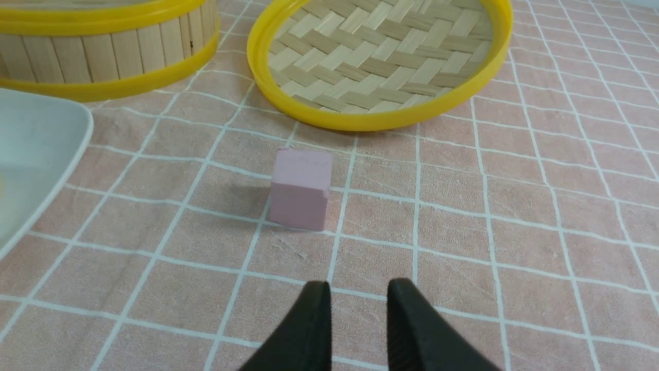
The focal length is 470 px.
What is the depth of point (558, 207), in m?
0.33
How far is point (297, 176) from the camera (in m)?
0.27
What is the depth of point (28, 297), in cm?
23.2
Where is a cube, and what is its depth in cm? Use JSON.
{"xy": [300, 181], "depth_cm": 26.5}
